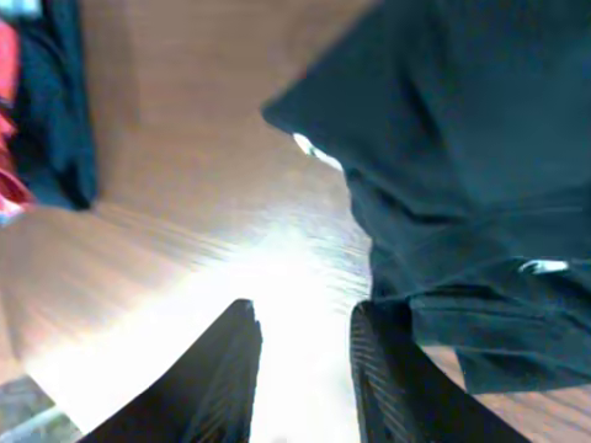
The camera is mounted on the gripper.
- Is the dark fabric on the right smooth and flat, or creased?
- Creased, with folds
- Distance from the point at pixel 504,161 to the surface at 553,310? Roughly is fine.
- Looks like 6 cm.
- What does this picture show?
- A gripper with two dark fingers is near a crumpled dark blue or black cloth on a light brown wooden-looking surface, with more dark and pinkish-red material at the upper left.
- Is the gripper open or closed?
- Open
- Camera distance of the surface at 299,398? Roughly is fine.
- Close to 29 cm.
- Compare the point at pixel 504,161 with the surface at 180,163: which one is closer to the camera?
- The point at pixel 504,161 is closest.
